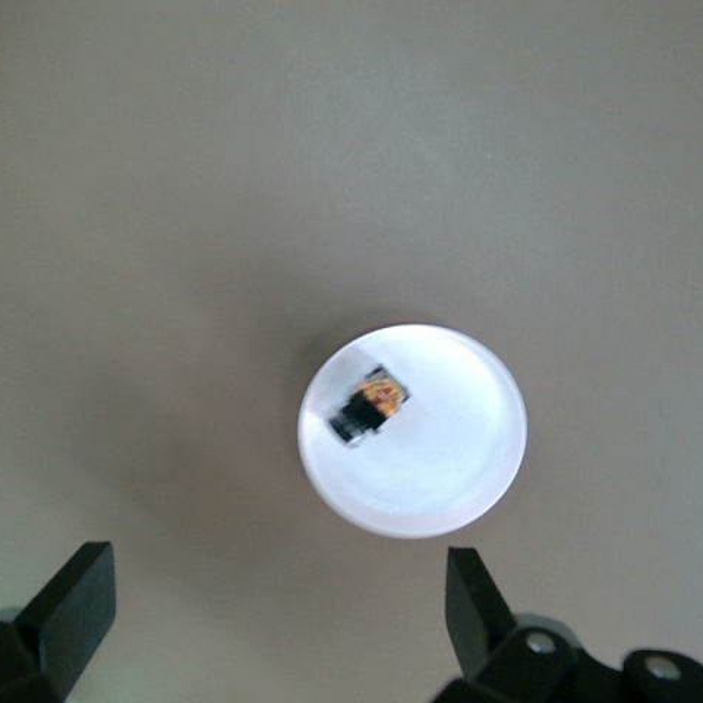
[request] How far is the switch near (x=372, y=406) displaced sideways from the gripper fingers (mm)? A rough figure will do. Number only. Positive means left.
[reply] -53
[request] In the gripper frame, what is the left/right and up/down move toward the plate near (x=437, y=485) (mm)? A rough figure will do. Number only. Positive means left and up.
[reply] (-113, -92)
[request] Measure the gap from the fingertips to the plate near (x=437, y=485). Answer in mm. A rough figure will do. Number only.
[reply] 349
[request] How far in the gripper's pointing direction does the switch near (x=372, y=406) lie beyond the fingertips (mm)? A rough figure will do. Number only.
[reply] 287
